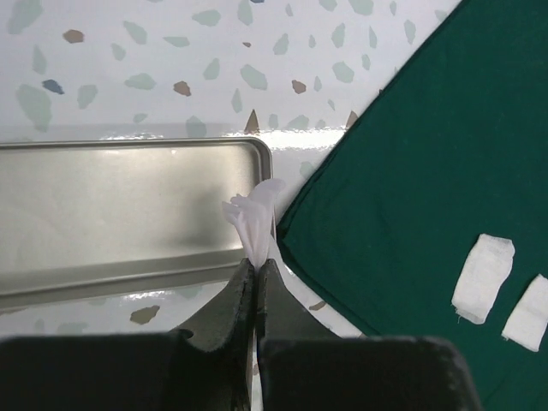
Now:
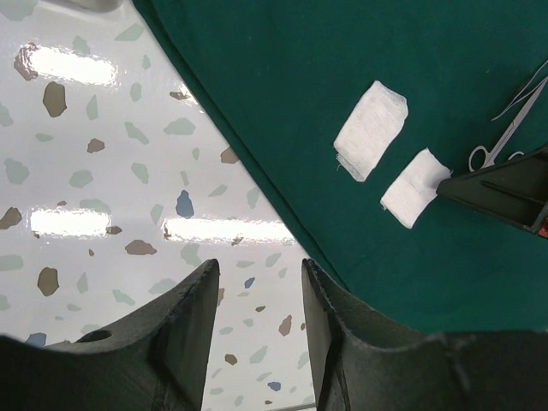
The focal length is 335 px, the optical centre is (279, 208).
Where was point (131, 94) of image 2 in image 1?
hidden
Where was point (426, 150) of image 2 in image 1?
[539, 276]
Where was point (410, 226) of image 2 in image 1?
[536, 348]
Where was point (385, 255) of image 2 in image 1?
[516, 380]
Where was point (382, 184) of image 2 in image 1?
[500, 319]
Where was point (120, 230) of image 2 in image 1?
out of view
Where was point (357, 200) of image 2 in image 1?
[480, 341]
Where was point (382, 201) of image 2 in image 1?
[503, 333]
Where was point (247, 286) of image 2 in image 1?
out of view
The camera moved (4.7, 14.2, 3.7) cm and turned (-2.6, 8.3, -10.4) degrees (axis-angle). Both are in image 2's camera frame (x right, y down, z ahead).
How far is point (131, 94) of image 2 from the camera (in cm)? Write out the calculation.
Same point in image 1: hidden, so can't triangulate
Depth ≈ 21.6 cm
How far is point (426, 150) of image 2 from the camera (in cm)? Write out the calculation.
Same point in image 1: (539, 276)
Lens distortion: small
Corrected for the turn = (539, 276) rotated by (2.6, -8.3, 10.4) degrees = (454, 292)
Shift in y = 292 − 150 = 142 px
Pixels from centre = 292 − 208 = 84 px
Depth = (focal length × move down − pixels from centre × move ahead) ÷ shift = (335 × 14.2 − 84 × 3.7) ÷ 142 = (4757 − 310.8) ÷ 142 = 4446.2 ÷ 142 = 31.3 cm
